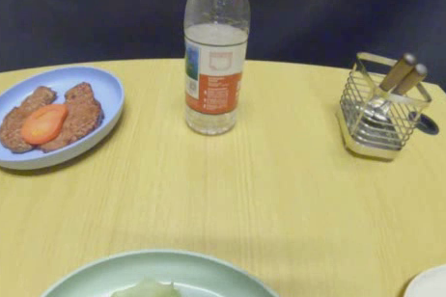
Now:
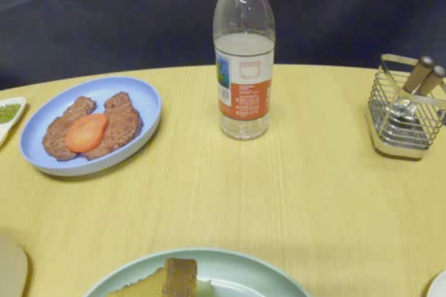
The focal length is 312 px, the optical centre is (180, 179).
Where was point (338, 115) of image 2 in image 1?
[309, 113]
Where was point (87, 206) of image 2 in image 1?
[42, 202]
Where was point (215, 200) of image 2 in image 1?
[178, 197]
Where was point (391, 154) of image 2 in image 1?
[363, 154]
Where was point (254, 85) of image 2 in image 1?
[224, 77]
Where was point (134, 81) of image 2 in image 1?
[98, 72]
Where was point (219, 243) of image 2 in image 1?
[183, 244]
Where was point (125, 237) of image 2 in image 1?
[82, 236]
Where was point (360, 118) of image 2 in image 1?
[331, 116]
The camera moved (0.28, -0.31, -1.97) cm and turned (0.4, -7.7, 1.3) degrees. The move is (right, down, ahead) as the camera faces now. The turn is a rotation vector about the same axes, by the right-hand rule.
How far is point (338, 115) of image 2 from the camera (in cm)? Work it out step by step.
In image 1: (309, 113)
Lens distortion: too large to triangulate
Estimated depth ≈ 39.1 cm
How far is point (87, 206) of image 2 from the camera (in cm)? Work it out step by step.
In image 1: (42, 202)
Lens distortion: too large to triangulate
Estimated depth ≈ 33.6 cm
